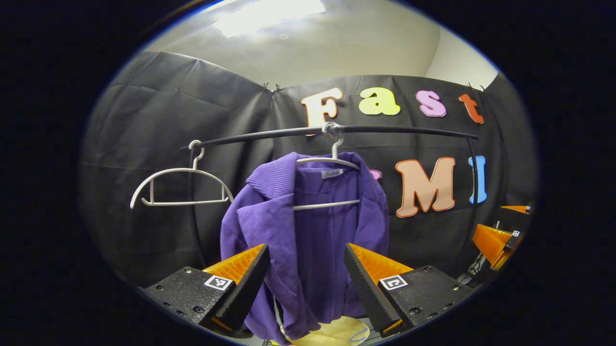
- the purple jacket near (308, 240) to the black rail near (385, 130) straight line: 30.6cm.
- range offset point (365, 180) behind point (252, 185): 11.0cm.
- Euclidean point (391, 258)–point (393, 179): 44.0cm.
